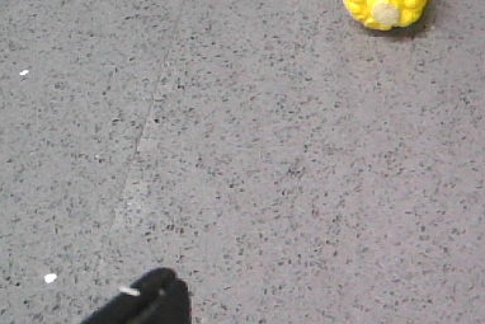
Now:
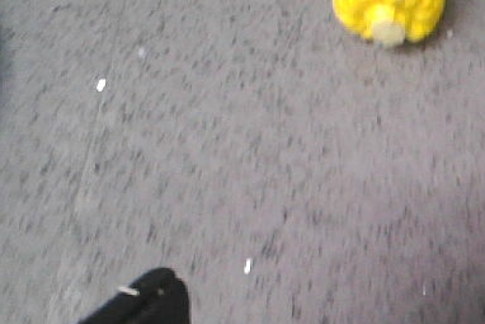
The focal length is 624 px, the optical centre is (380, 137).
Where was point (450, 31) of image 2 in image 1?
[432, 26]
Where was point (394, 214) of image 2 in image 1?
[392, 147]
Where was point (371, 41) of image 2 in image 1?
[372, 28]
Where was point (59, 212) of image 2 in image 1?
[124, 151]
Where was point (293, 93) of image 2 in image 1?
[311, 68]
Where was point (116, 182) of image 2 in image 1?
[171, 130]
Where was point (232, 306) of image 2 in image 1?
[263, 213]
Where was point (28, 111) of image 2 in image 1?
[103, 84]
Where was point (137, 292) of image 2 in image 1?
on the gripper
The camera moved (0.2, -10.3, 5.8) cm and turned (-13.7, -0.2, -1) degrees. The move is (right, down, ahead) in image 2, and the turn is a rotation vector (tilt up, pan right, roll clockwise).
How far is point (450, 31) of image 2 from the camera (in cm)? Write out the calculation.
In image 1: (432, 26)
Lens distortion: small
Corrected for the turn = (432, 26) rotated by (13.7, 0.2, 1) degrees = (442, -137)
Disparity in y = -137 - 31 = -168 px
Pixels from centre = -137 - 137 = -274 px
Depth = (focal length * move down - pixels from centre * move ahead) / disparity = (624 * (-10.3) - (-274) * 5.8) / (-168) = (-6427.2 - (-1589.2)) / (-168) = -4838 / (-168) = 28.8 cm
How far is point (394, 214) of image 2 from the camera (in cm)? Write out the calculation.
In image 1: (392, 147)
Lens distortion: small
Corrected for the turn = (392, 147) rotated by (13.7, 0.2, 1) degrees = (396, -4)
Disparity in y = -4 - 214 = -218 px
Pixels from centre = -4 - 137 = -141 px
Depth = (focal length * move down - pixels from centre * move ahead) / disparity = (624 * (-10.3) - (-141) * 5.8) / (-218) = (-6427.2 - (-817.8)) / (-218) = -5609.4 / (-218) = 25.7 cm
